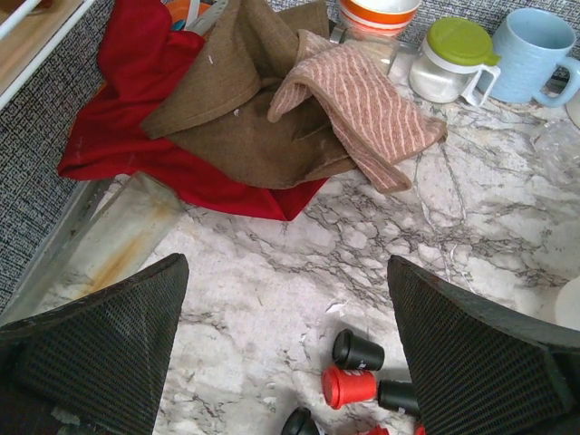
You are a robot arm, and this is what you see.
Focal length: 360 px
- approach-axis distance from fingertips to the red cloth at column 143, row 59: 35.2 cm.
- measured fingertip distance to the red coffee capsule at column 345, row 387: 21.1 cm.
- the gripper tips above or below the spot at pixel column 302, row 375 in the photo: Above.
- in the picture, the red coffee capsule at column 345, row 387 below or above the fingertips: Below.
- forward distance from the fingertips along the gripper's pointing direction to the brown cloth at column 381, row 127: 26.4 cm.
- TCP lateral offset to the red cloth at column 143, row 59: Left 17.6 cm.
